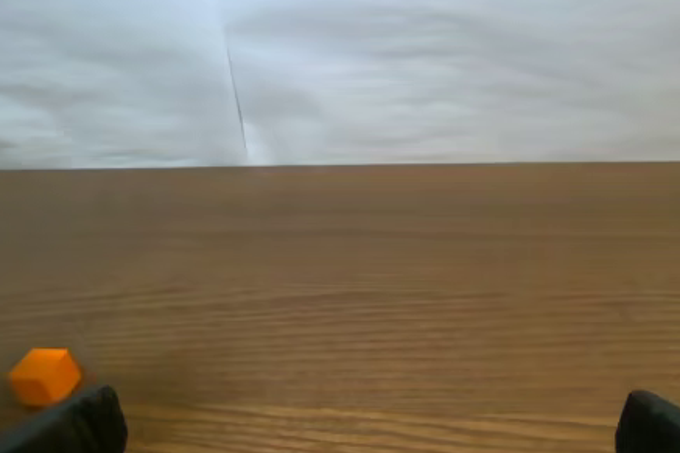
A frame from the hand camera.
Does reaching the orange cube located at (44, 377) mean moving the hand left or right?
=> left
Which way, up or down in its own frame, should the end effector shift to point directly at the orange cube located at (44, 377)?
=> Down.
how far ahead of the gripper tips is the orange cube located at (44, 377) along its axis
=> 17.0 cm.
